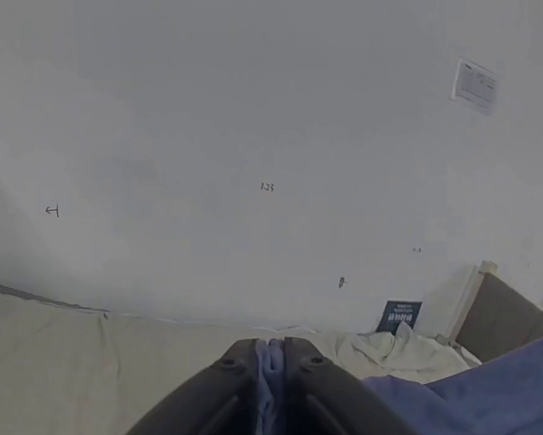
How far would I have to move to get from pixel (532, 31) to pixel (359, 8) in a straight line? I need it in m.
0.824 m
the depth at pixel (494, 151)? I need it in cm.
About 116.3 cm.
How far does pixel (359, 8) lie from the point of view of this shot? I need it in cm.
Its depth is about 91.2 cm.
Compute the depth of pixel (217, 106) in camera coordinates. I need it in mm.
938 mm, roughly.
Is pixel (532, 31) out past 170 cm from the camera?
No.
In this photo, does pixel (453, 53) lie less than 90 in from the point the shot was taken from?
Yes.
